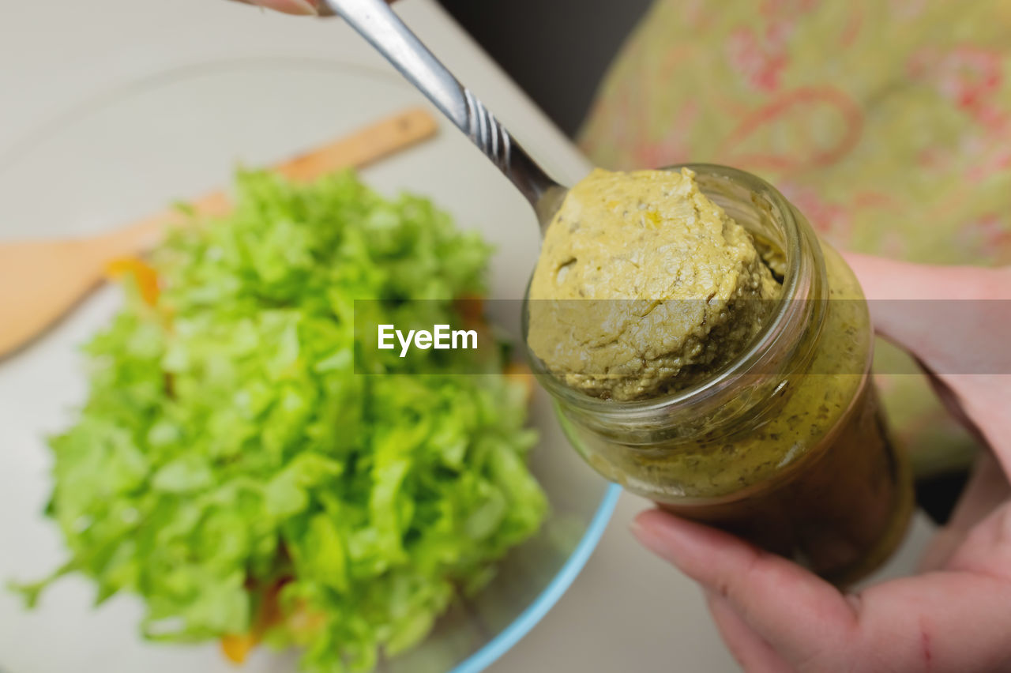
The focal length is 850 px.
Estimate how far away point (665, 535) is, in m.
0.225
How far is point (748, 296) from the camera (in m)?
0.166
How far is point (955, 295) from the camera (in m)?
0.228
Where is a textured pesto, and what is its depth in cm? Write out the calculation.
Position in the image: (644, 286)
Opposite edges: (529, 328), (753, 246)
Size in pixels = √((753 − 529)² + (328 − 246)²) = 239 px
Physical size ≈ 4.8 cm
Depth = focal length × physical size ÷ size in pixels = 850 × 4.8 ÷ 239 = 17.1 cm
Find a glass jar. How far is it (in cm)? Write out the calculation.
Position in the image: (766, 412)
Opposite edges: (724, 167), (797, 561)
Size in pixels = √((797 − 724)² + (561 − 167)²) = 401 px
Physical size ≈ 8.7 cm
Depth = focal length × physical size ÷ size in pixels = 850 × 8.7 ÷ 401 = 18.4 cm
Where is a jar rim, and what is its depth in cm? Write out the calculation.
Position in the image: (746, 357)
Opposite edges: (602, 415), (806, 225)
Size in pixels = √((806 − 602)² + (415 − 225)²) = 279 px
Physical size ≈ 5.4 cm
Depth = focal length × physical size ÷ size in pixels = 850 × 5.4 ÷ 279 = 16.5 cm
